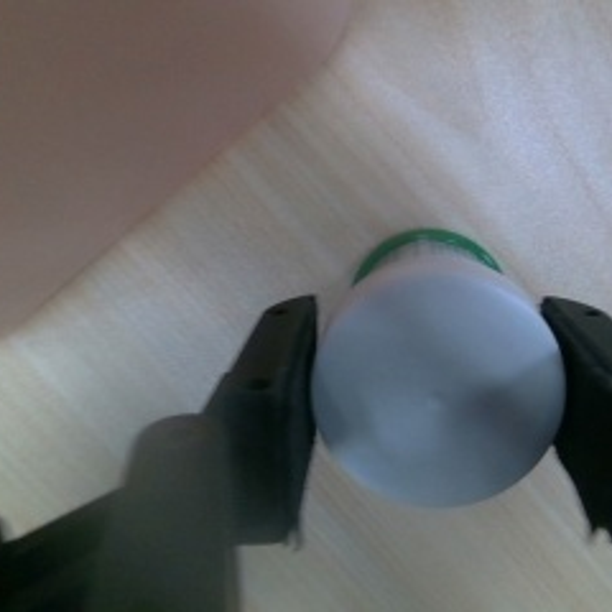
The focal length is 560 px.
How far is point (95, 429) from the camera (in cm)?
15.4
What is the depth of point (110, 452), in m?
0.156
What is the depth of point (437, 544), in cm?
15.7
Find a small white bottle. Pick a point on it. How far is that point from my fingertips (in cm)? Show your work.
Where the fingertips would meet: pixel (422, 337), depth ≈ 11.2 cm
Small white bottle: pixel (437, 373), depth ≈ 8.0 cm
Forward = object depth - fingertip depth = 8.0 - 11.2 = -3.2 cm
Right of the fingertips ≈ 0.0 cm
Down from the fingertips ≈ 0.3 cm
Straight-line distance = √(forward² + right² + down²) = √((-3.2)² + 0.0² + 0.3²) = 3.2 cm
